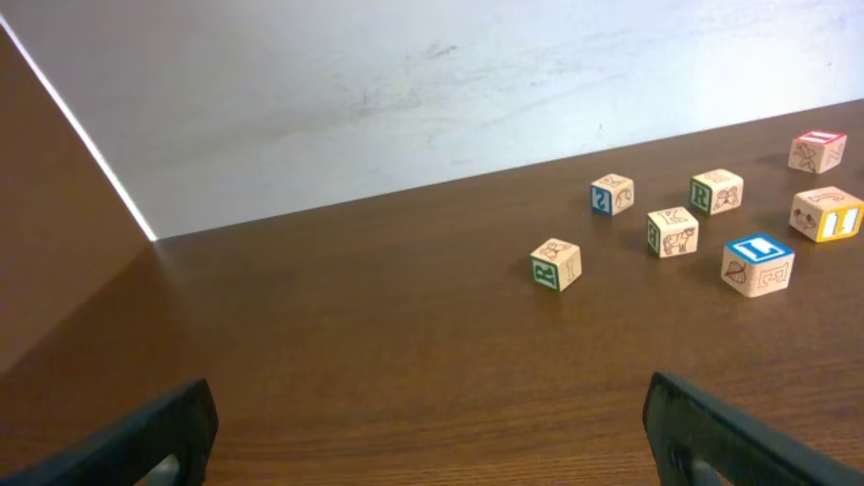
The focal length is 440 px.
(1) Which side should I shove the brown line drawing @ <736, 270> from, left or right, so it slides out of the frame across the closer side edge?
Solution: Left
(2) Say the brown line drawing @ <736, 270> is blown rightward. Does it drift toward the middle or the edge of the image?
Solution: The edge
